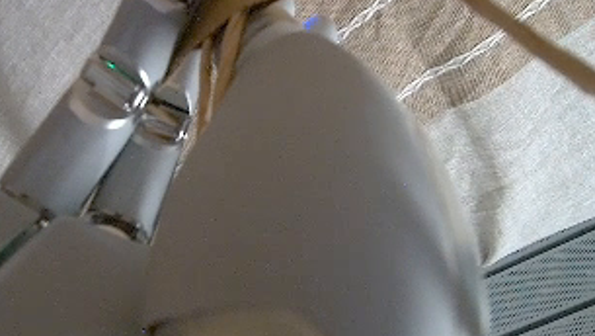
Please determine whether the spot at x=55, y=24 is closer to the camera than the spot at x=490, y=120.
Yep.

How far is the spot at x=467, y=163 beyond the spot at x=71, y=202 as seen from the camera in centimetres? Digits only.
51.6

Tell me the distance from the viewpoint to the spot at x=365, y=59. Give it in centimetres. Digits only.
52.1

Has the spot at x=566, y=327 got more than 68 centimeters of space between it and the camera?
Yep.

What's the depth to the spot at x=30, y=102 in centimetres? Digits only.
50.4

